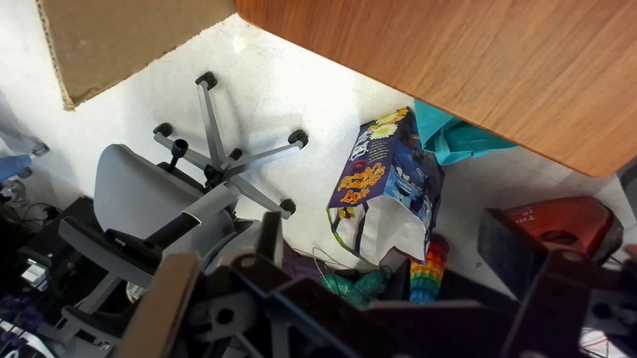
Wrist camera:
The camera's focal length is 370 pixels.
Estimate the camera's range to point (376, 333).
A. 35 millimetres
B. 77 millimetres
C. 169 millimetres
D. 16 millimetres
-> B.
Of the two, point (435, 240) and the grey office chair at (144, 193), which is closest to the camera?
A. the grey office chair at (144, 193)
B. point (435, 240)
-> A.
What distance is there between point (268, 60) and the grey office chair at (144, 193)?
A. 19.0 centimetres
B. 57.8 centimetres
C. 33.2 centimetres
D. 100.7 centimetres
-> B.
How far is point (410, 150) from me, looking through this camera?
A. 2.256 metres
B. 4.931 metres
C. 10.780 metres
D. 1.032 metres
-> D.
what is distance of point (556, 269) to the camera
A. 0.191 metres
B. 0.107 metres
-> B.
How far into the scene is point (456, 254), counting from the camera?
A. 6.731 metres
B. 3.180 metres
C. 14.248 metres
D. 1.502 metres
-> D.
